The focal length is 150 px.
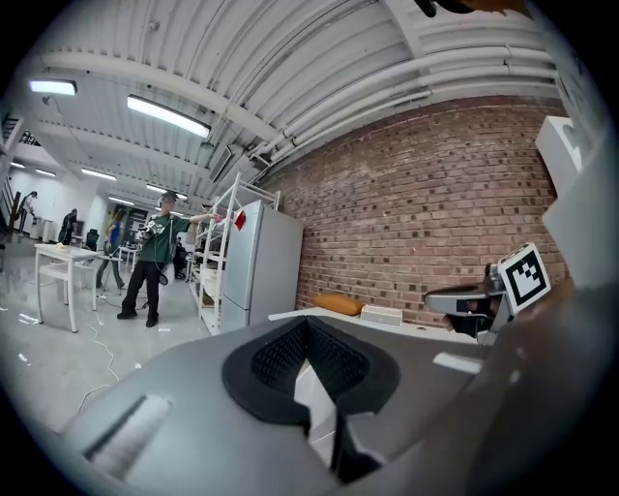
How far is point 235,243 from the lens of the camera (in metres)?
1.228

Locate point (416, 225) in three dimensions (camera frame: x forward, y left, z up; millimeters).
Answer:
(867, -747, 149)

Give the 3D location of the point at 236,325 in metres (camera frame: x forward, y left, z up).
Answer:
(1.020, 0.570, -0.625)

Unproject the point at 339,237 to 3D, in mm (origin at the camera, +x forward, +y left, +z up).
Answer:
(1261, -281, 79)

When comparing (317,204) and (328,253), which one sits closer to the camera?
(328,253)

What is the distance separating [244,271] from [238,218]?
0.481 m

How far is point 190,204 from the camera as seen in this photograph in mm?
4200

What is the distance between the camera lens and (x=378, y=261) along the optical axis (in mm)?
1007

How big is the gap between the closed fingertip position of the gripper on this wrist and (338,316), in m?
0.927

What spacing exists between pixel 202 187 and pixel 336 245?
4219 mm

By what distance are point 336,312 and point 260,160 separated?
2270 mm

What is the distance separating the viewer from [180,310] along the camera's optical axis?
1886mm

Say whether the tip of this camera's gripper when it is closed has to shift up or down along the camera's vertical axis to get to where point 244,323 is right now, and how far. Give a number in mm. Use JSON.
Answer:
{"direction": "down", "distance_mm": 510}

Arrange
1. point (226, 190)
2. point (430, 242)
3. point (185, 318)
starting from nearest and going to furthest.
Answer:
point (430, 242), point (185, 318), point (226, 190)

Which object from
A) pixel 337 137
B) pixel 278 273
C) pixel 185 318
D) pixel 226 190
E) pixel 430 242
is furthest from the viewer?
pixel 226 190

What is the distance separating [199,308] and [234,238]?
156.7cm

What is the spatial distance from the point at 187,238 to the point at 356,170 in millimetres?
6981

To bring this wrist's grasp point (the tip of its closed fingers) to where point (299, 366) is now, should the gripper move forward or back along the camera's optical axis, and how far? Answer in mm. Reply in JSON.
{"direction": "back", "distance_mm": 23}

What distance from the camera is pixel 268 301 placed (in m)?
1.136

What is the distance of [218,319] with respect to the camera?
1.280m

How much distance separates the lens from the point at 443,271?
2.338 ft

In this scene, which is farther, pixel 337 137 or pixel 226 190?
pixel 226 190

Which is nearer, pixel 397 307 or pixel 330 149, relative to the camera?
pixel 397 307

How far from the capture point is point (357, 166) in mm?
1254

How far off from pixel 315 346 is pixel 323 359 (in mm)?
11

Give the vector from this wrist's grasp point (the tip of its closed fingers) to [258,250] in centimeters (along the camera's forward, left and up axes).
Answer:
(96.7, 38.1, 2.6)

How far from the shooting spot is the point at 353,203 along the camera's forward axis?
48.30 inches
